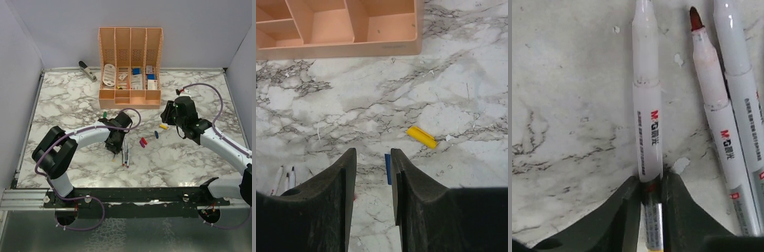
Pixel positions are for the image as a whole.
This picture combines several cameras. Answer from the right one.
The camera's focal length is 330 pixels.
Please tell me the depth of pixel 565,175 as seen from the camera.
A: 85 mm B: 258 mm C: 148 mm
C
What depth does the camera see the yellow-tipped pen at 646,102 at?
A: 116 mm B: 76 mm
A
Is pixel 519,103 or pixel 732,13 the nearer one?
A: pixel 732,13 B: pixel 519,103
A
Q: distance between pixel 641,122 and the yellow-tipped pen at 646,102 in millimeters?
9 mm.
